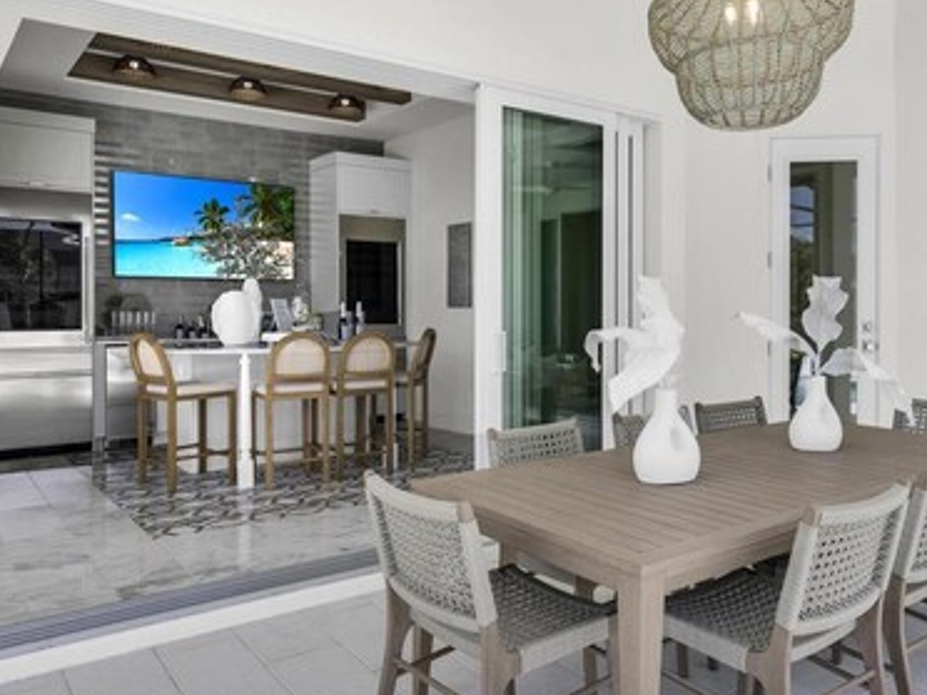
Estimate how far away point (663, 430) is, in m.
2.38
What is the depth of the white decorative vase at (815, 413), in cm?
293.2
